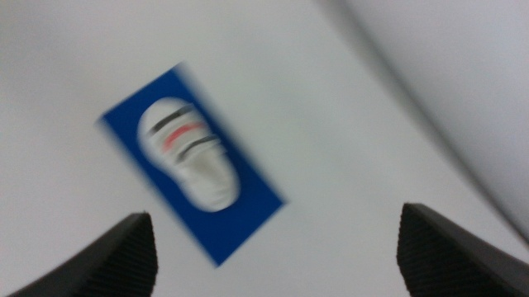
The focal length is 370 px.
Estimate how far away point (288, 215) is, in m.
0.395
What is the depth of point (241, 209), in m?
0.383
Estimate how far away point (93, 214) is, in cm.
34.9
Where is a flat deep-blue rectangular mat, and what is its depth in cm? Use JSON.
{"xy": [249, 209], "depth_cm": 38.5}
